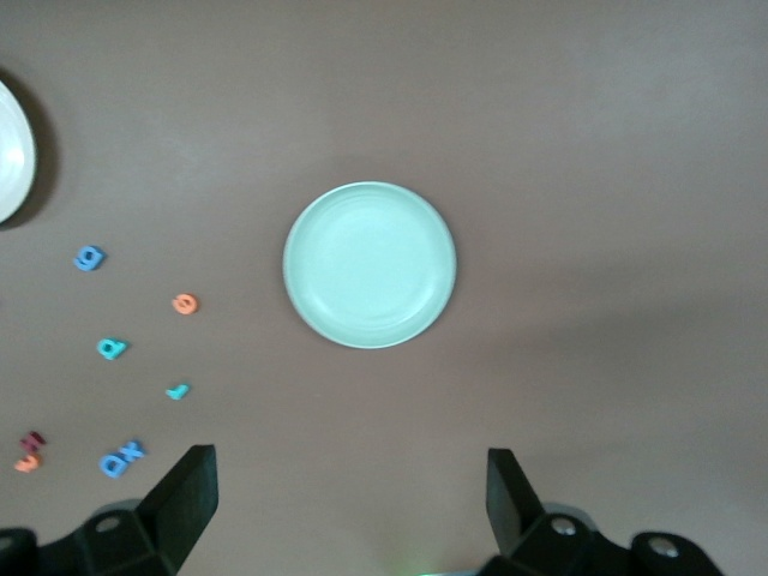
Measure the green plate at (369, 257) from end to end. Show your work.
Physical span ≈ 20.1 cm
Edge pixels: (283, 264), (455, 264)
Span in pixels = 455 − 283 = 172 px
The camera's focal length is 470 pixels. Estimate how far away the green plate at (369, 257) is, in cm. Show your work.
Depth = focal length × physical span / span in pixels = 470 × 20.1 / 172 = 54.9 cm
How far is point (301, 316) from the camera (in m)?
0.561
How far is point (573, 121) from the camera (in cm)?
53.4
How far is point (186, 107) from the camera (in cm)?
53.4
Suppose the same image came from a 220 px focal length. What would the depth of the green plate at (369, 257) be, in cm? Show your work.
Depth = focal length × physical span / span in pixels = 220 × 20.1 / 172 = 25.7 cm
